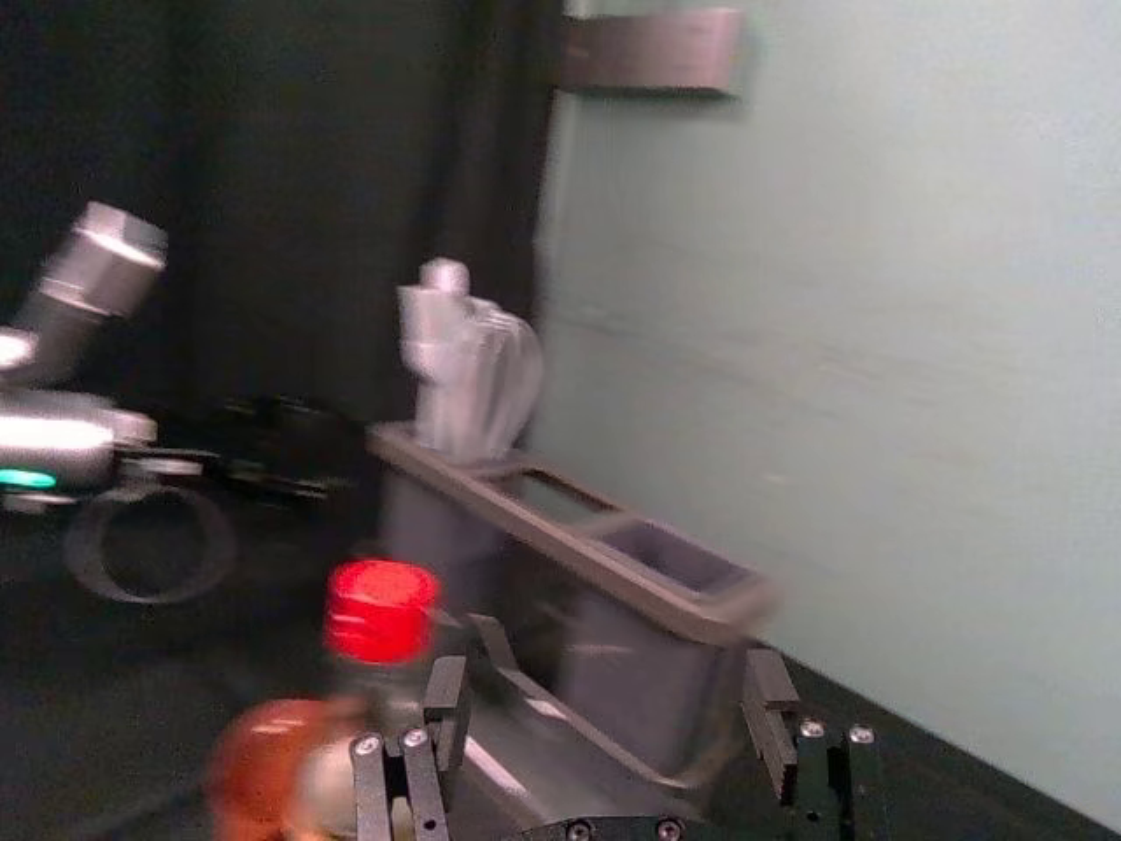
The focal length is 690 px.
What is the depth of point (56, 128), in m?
0.685
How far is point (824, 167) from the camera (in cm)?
77.2
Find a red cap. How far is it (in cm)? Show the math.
Pixel: (379, 600)
Edge pixels: (373, 661), (387, 562)
Size in the image = √((387 - 373)² + (661 - 562)²) = 100 px
True size ≈ 3.1 cm
Distance from the camera = focal length · true size / size in the image = 690 · 3.1 / 100 = 21.4 cm
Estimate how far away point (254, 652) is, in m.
0.441
